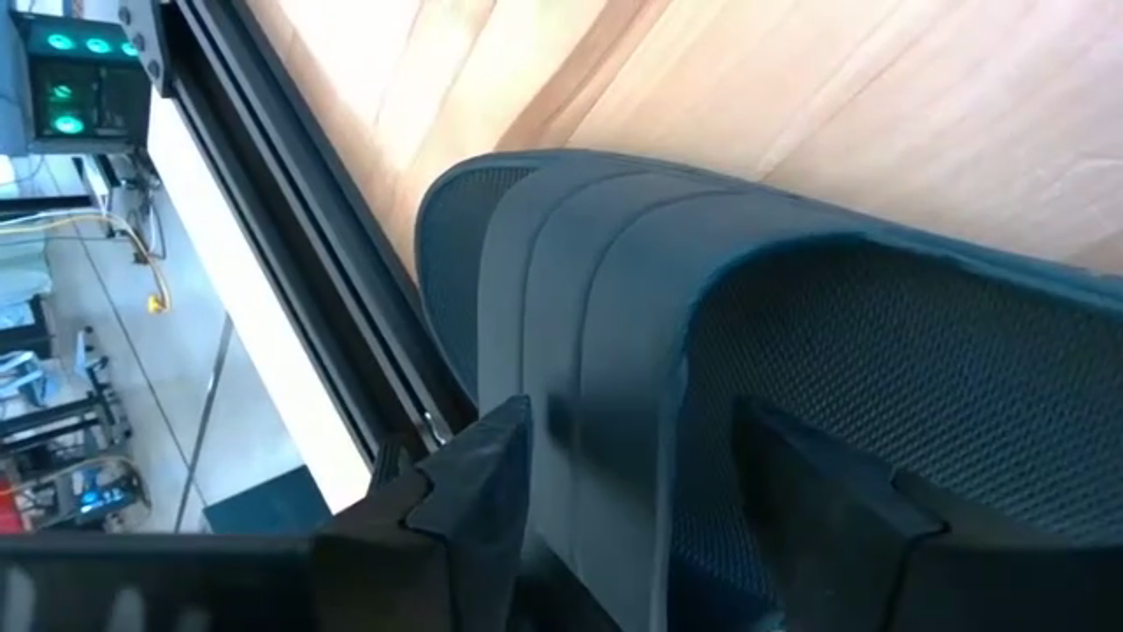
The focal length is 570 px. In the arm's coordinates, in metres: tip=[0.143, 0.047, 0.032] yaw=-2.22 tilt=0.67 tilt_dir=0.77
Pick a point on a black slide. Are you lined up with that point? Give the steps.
Black slide: pixel (771, 334)
Going straight down, the gripper lands at: (619, 421)
Error right in the image: about 0.019 m
Error up in the image: about 0.015 m
Image right, in the arm's axes = (cos(yaw), sin(yaw)) = (cos(-2.22), sin(-2.22)) = (-0.605, -0.797)
Image up, in the arm's axes = (-sin(yaw), cos(yaw)) = (0.797, -0.605)
Move = error right * image right + error up * image up = 0.019 * (-0.605, -0.797) + 0.015 * (0.797, -0.605) = (0.000, -0.024) m
Goal = tip + move = (0.143, 0.047) + (0.000, -0.024) = (0.143, 0.023) m
Distance to move = sqrt(0.000^2 + (-0.024)^2) = 0.024 m
Lined up (within 0.02 m)? 0.024 >= 0.02, so no
